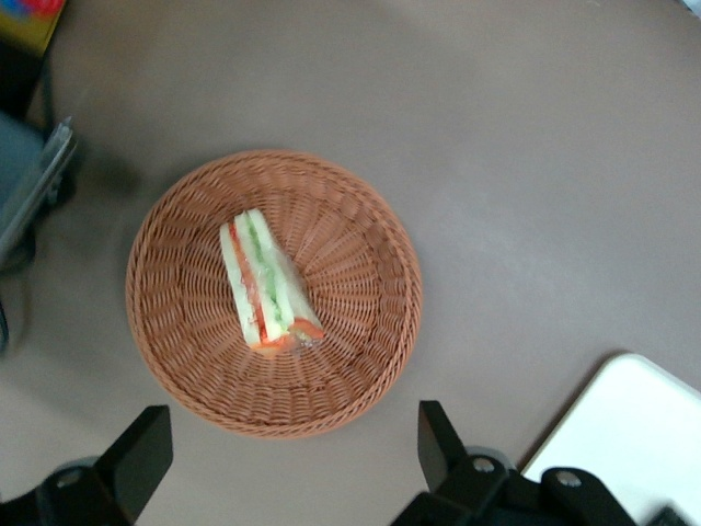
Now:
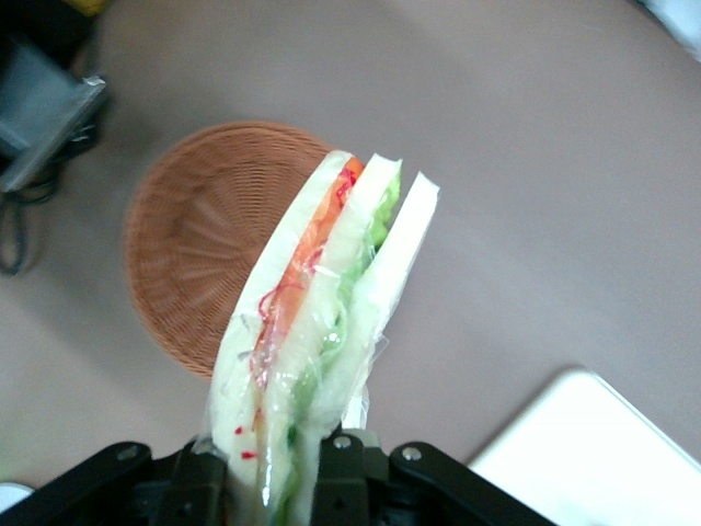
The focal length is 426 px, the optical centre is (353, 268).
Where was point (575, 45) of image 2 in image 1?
[578, 23]
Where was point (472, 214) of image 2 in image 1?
[496, 213]
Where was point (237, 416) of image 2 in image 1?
moved
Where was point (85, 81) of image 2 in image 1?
[55, 132]
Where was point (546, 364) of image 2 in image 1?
[589, 354]
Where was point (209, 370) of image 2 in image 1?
[248, 425]
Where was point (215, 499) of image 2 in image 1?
on the gripper
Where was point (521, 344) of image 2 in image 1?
[563, 338]
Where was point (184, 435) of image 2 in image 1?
[223, 494]
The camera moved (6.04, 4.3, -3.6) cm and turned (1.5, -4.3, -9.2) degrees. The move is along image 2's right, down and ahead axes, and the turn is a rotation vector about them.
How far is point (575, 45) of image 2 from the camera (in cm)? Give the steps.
Match in image 1: (578, 23)
Lens distortion: small
Corrected for the turn = (578, 23) rotated by (-1.5, 4.3, 9.2) degrees = (654, 69)
Parallax in x = 654 - 575 = 79 px
Pixels from centre = 654 - 353 = 301 px
Depth = (focal length * move right - pixels from centre * move ahead) / parallax = (426 * 6.04 - 301 * (-3.6)) / 79 = (2573.04 - (-1083.6)) / 79 = 3656.64 / 79 = 46.3 cm
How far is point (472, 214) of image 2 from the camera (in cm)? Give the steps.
Match in image 1: (496, 213)
Lens distortion: small
Corrected for the turn = (496, 213) rotated by (-1.5, 4.3, 9.2) degrees = (538, 250)
Parallax in x = 538 - 472 = 66 px
Pixels from centre = 538 - 353 = 185 px
Depth = (focal length * move right - pixels from centre * move ahead) / parallax = (426 * 6.04 - 185 * (-3.6)) / 66 = (2573.04 - (-666)) / 66 = 3239.04 / 66 = 49.1 cm
